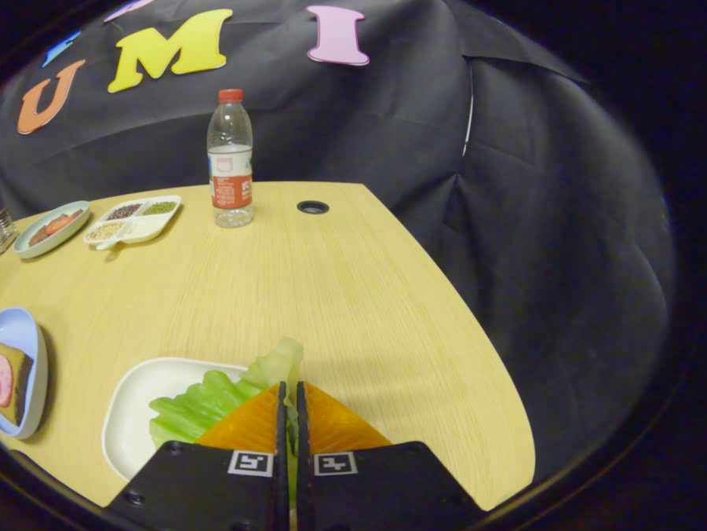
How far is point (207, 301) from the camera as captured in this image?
22.3 centimetres

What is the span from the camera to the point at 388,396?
17.1 cm

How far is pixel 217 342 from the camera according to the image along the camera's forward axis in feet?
0.608

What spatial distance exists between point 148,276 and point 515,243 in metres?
0.752

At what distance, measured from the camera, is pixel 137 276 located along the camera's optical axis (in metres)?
0.226

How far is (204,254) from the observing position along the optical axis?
285mm

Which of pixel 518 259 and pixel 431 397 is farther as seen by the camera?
pixel 518 259

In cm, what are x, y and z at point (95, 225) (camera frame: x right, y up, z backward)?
(-43.4, 9.0, -25.4)

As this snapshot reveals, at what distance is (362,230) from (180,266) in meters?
0.273

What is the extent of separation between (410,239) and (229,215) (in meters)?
0.283

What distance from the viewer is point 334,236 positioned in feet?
1.208

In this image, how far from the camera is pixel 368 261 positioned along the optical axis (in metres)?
0.331

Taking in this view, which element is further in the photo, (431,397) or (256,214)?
(256,214)

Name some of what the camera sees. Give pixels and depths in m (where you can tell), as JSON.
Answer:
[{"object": "leafy greens", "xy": [217, 395], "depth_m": 0.124}, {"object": "table", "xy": [343, 302], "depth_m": 0.260}, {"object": "white tray", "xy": [132, 415], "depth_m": 0.096}, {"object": "white divided dish", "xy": [135, 220], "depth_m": 0.298}, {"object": "clear water bottle", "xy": [231, 160]}, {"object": "blue plate", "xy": [16, 334]}]

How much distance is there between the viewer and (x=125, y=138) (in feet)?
1.213

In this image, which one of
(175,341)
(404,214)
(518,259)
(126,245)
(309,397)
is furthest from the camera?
(404,214)

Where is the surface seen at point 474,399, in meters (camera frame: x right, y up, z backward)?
(0.115, -0.129, -0.172)

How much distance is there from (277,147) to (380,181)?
32.3 centimetres
